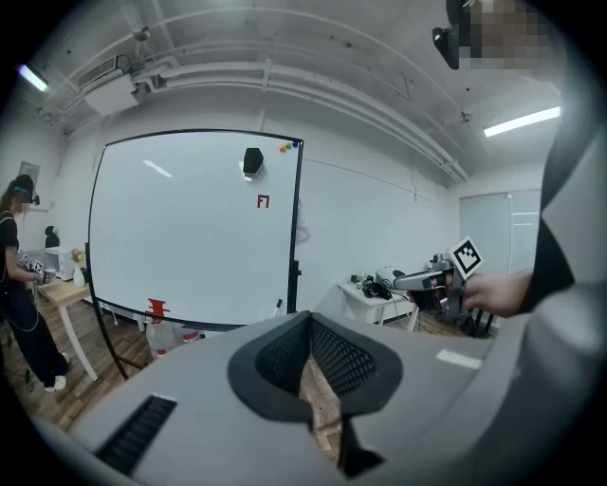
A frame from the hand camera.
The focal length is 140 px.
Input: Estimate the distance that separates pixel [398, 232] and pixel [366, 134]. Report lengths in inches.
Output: The distance is about 61.7 inches.
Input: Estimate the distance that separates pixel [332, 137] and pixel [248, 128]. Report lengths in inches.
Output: The distance is about 41.6 inches.
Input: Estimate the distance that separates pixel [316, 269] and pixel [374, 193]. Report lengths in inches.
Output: The distance is about 51.0 inches.
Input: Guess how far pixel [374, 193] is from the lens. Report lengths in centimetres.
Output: It's about 180.2 centimetres away.
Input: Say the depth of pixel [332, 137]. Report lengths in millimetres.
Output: I'd estimate 1630 millimetres.
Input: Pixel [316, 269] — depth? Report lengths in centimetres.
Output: That's 160.2 centimetres.
